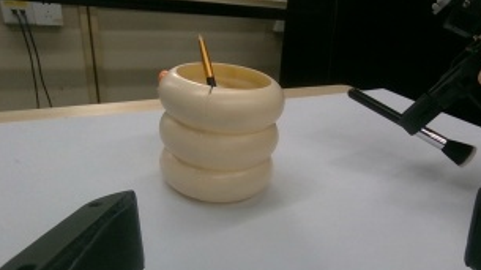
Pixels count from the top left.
Operator: whats closer to the camera the thin gold-collared brush at (204, 48) or the cup
a) the cup
b) the thin gold-collared brush
Robot: a)
Operator: Give your best guess for how wide the cup is.
a) 95mm
b) 51mm
Robot: a)
Operator: Find the distance between the cup at (219, 133) and the thin gold-collared brush at (204, 48).
a) 93mm
b) 384mm
c) 46mm
d) 189mm
Robot: a)
